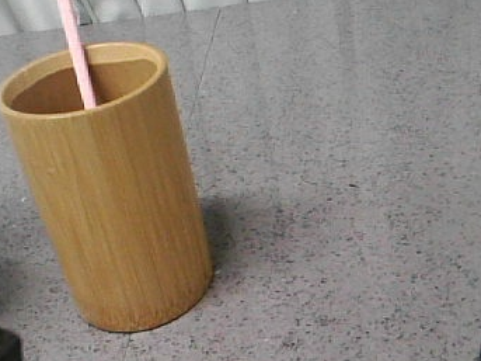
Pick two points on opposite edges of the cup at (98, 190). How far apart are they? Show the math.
True size ≈ 7.5 cm
Opposite edges: (38, 204), (190, 171)
Size in the image = √((190 − 38)² + (204 − 171)²) = 156 px
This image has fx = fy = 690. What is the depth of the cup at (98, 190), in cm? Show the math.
Depth = focal length × true size ÷ size in the image = 690 × 7.5 ÷ 156 = 33.2 cm
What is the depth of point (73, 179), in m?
0.310
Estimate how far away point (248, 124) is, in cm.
53.4
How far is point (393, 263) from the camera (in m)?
0.377
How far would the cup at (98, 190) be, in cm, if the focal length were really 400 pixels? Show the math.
Depth = focal length × true size ÷ size in the image = 400 × 7.5 ÷ 156 = 19.2 cm
